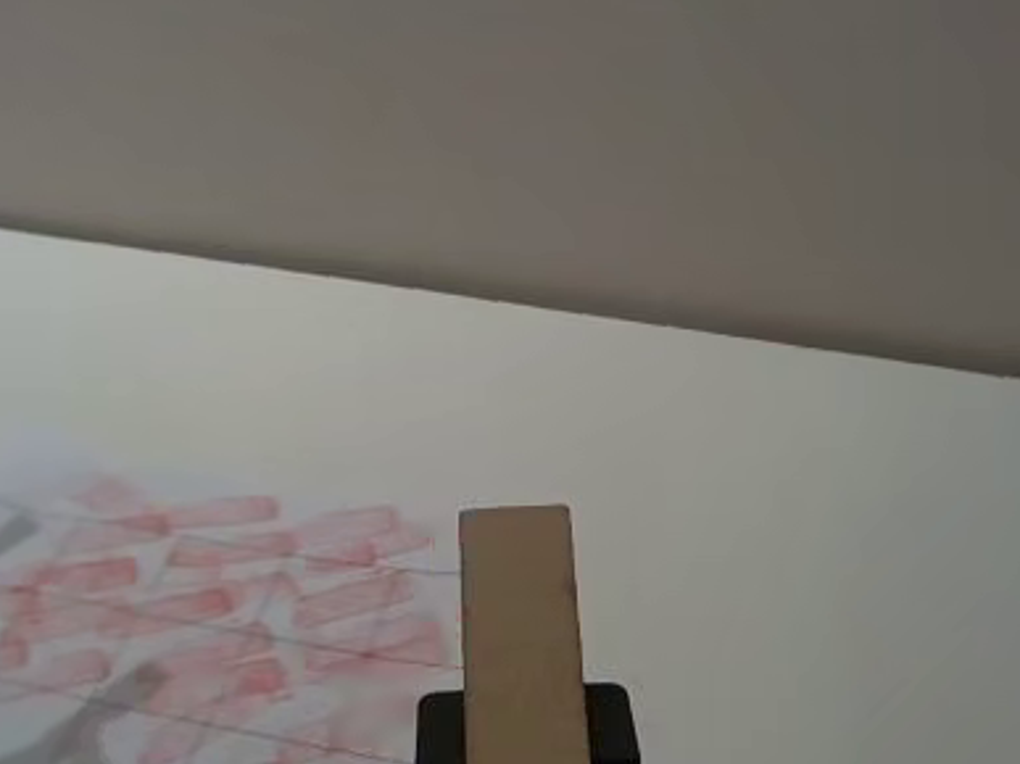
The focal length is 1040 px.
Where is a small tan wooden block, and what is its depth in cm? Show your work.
Position in the image: (525, 691)
Opposite edges: (466, 666), (581, 662)
Span in the image = √((581 - 466)² + (666 - 662)²) = 115 px
Real span ≈ 1.8 cm
Distance = focal length × real span / span in the image = 1040 × 1.8 / 115 = 16.3 cm
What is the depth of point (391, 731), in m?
0.305
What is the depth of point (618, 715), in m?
0.163
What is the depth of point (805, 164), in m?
0.353
